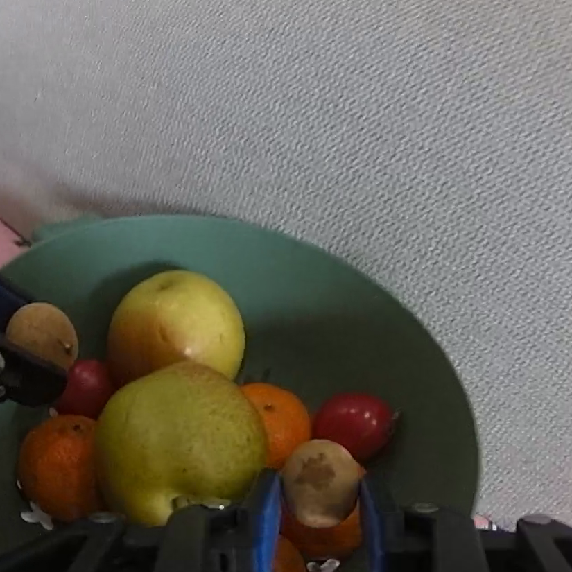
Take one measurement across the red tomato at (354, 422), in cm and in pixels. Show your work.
True size ≈ 3.3 cm
Edge pixels: (322, 405), (388, 440)
Size in the image = √((388 - 322)² + (440 - 405)²) = 75 px
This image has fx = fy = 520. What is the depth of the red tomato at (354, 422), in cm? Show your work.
Depth = focal length · true size / size in the image = 520 · 3.3 / 75 = 22.9 cm
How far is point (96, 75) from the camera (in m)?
0.243
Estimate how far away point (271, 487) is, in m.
0.119
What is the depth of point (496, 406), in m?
0.234
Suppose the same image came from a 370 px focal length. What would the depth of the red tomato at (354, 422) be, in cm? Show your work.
Depth = focal length · true size / size in the image = 370 · 3.3 / 75 = 16.3 cm
